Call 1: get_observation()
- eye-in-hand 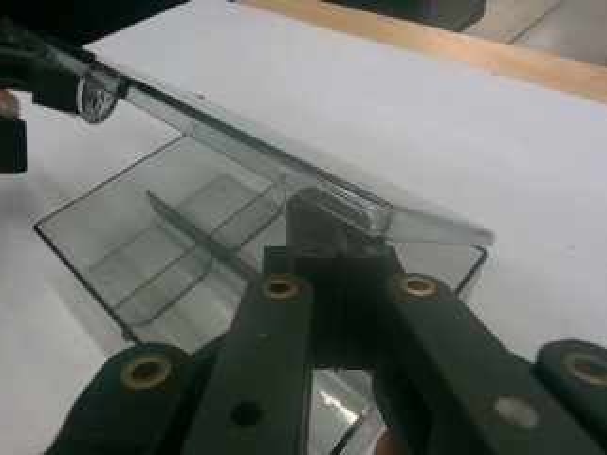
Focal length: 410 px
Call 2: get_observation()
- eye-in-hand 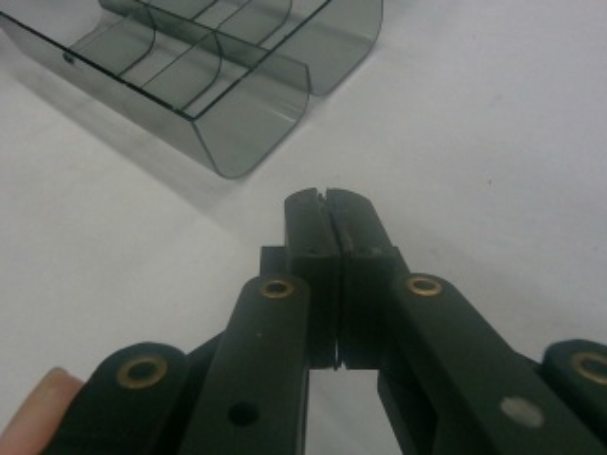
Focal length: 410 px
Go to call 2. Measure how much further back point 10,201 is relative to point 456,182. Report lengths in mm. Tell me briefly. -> Around 30mm deeper.
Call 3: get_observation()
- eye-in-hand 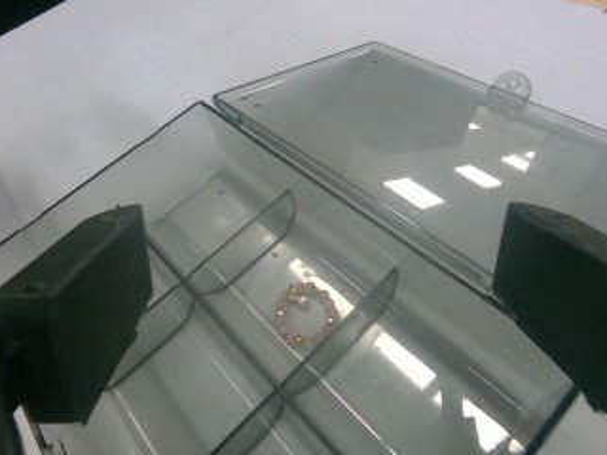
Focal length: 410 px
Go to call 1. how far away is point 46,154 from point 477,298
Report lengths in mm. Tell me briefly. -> Roughly 329mm.
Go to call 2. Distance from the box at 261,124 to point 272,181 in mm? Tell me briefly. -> Just about 25mm.
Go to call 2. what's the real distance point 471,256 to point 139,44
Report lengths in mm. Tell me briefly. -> ~230mm
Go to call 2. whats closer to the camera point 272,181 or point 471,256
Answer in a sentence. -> Point 471,256 is closest.
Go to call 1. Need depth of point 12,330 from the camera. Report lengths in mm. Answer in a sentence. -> The camera is 216mm from point 12,330.
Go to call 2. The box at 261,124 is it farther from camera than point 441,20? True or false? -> False
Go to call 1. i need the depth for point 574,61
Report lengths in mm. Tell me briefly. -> Depth: 395mm.
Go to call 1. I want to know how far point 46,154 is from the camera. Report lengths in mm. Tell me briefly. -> Close to 324mm.
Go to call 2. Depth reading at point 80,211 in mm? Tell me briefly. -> Looks like 189mm.
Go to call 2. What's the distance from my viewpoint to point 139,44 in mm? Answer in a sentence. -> The camera is 254mm from point 139,44.
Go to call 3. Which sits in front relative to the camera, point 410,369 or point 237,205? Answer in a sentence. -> Point 410,369 is nearer.
